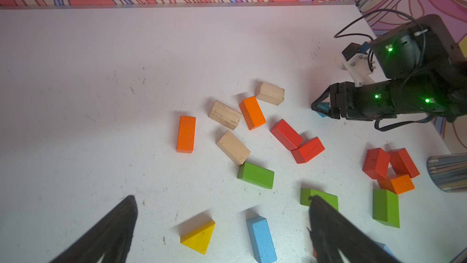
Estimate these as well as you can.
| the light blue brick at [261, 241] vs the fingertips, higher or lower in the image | lower |
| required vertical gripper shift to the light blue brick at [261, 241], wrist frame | 0.22 m down |
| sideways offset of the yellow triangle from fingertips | 0.04 m left |
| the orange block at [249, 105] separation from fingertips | 0.28 m |
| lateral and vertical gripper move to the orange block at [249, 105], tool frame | 0.06 m right, 0.08 m down |
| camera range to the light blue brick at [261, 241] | 0.28 m |
